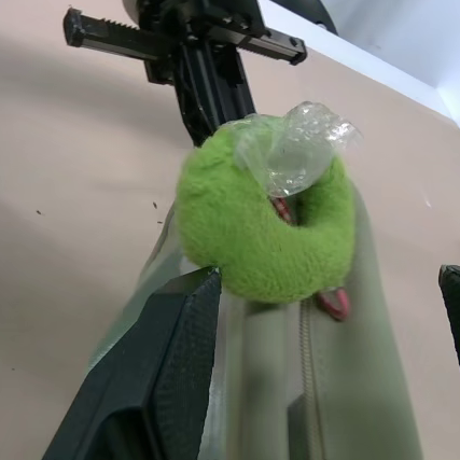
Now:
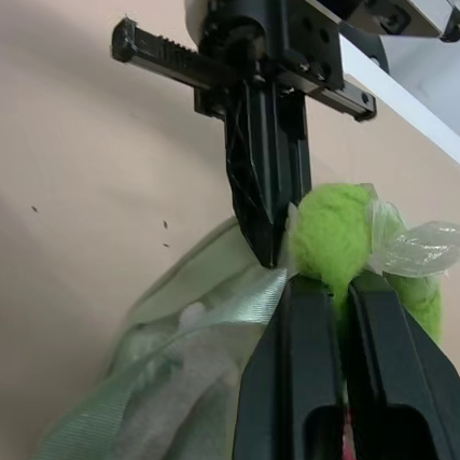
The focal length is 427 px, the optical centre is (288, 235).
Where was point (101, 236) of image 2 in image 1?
[101, 224]
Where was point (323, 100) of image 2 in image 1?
[255, 50]
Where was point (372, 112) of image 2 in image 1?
[303, 53]
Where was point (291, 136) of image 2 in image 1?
[230, 82]
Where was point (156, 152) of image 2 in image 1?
[131, 145]
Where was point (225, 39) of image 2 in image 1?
[159, 13]
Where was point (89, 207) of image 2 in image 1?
[84, 201]
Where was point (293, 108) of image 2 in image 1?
[229, 60]
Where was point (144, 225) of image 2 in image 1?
[136, 208]
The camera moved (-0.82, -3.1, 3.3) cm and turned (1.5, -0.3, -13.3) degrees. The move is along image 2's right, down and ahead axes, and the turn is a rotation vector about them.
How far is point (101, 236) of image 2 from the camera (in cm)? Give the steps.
Match in image 1: (101, 224)
Lens distortion: small
Corrected for the turn = (101, 224) rotated by (-1.5, 0.3, 13.3) degrees = (110, 193)
Disparity in y = 193 - 236 = -43 px
Pixels from centre = 193 - 235 = -42 px
Depth = (focal length · move down - pixels from centre · move ahead) / disparity = (427 · (-3.1) - (-42) · 3.3) / (-43) = (-1323.7 - (-138.6)) / (-43) = -1185.1 / (-43) = 27.6 cm
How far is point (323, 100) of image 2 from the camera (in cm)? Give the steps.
Match in image 1: (255, 50)
Lens distortion: small
Corrected for the turn = (255, 50) rotated by (-1.5, 0.3, 13.3) degrees = (299, 61)
Disparity in y = 61 - 100 = -39 px
Pixels from centre = 61 - 235 = -174 px
Depth = (focal length · move down - pixels from centre · move ahead) / disparity = (427 · (-3.1) - (-174) · 3.3) / (-39) = (-1323.7 - (-574.2)) / (-39) = -749.5 / (-39) = 19.2 cm
